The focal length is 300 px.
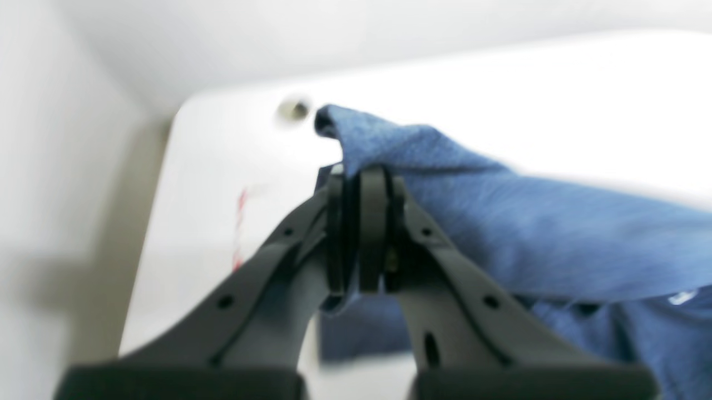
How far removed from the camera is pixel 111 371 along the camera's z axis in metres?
0.040

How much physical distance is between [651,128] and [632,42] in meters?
0.196

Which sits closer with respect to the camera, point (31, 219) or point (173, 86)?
point (31, 219)

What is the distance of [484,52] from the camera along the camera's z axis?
55.7 cm

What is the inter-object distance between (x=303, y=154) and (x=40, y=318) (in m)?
0.470

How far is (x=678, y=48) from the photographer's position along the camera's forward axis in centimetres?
51.2

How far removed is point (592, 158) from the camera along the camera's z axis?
17.08 inches

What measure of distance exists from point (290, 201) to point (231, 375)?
433mm

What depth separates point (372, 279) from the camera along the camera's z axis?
0.099m

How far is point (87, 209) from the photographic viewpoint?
52.4 cm

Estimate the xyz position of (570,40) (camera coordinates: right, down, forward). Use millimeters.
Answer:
(381, -297, 545)

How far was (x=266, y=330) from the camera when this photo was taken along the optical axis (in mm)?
66

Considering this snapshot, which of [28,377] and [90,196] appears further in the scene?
[90,196]

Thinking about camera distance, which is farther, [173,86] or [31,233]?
[173,86]

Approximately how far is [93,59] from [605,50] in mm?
909

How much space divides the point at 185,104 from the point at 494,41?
595 mm

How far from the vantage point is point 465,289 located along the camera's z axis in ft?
0.215

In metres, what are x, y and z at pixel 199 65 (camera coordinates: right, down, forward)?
(-0.299, -0.254, 0.556)

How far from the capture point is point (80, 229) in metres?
0.511

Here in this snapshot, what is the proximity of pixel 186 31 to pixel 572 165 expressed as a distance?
646mm

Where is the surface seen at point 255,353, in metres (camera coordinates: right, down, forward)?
(-0.022, 0.031, 0.061)
